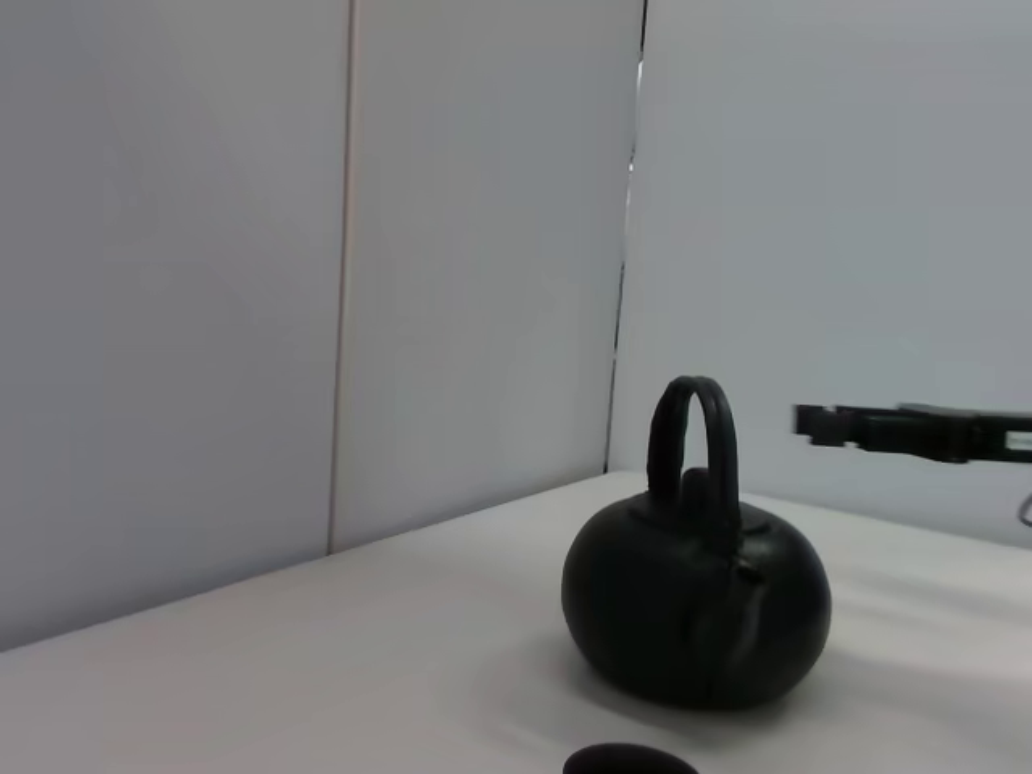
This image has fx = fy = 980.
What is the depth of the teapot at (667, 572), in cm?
48.8
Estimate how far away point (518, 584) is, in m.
0.64
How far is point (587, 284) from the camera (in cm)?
93.9
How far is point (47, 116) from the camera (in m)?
0.48
